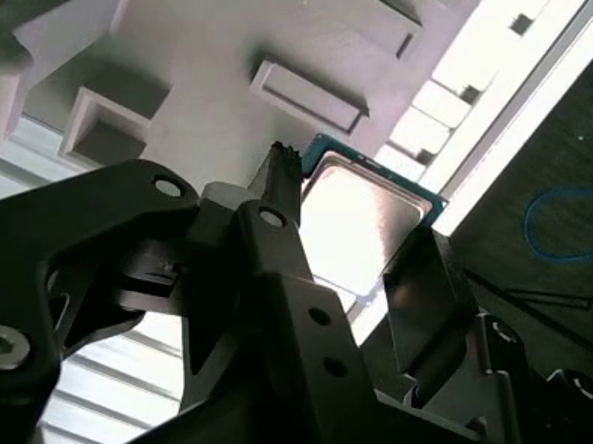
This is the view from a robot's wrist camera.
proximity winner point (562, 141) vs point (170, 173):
Point (170, 173)
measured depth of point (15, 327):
70 mm
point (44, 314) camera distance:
74 mm
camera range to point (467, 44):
292 mm
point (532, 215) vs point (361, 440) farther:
Point (532, 215)
